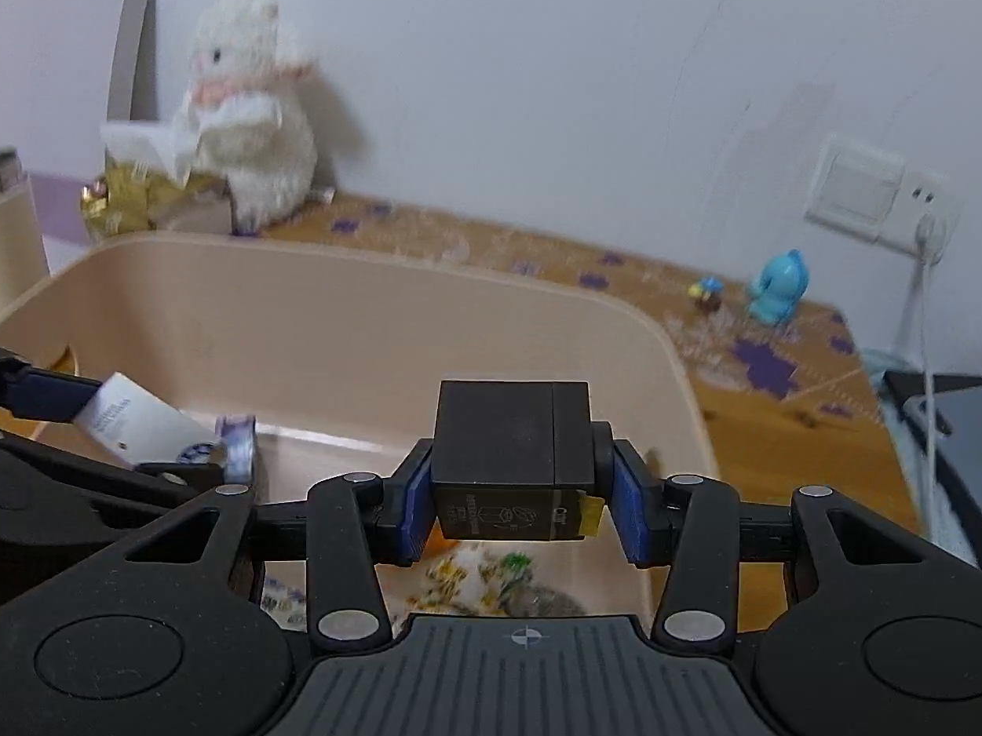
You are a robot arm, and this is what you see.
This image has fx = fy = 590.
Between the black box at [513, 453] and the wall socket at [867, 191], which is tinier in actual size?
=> The black box
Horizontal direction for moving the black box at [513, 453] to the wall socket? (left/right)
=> Right
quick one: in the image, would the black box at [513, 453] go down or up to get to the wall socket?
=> Up
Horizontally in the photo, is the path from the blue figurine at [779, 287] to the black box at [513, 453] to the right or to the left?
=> Left
